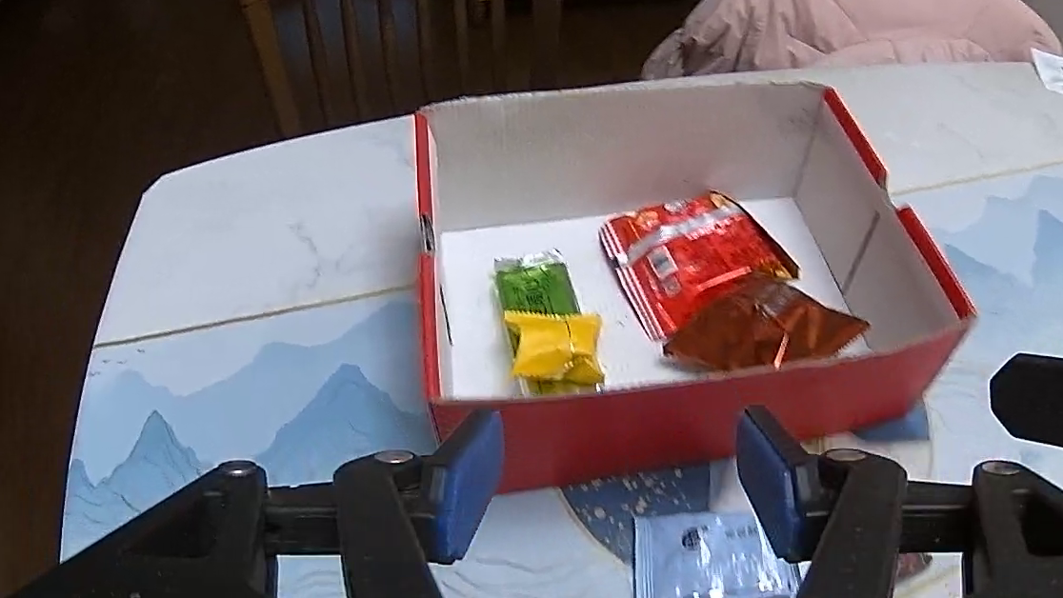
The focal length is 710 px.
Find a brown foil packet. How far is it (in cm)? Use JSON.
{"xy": [763, 332], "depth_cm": 39.1}
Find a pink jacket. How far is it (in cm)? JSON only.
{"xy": [849, 9], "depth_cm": 82.6}
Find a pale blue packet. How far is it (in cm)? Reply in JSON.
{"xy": [711, 566], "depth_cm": 33.5}
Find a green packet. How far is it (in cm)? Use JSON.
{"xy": [534, 289], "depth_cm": 43.9}
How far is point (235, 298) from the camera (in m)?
0.439
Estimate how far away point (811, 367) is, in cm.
31.6
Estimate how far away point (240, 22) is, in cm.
207.6
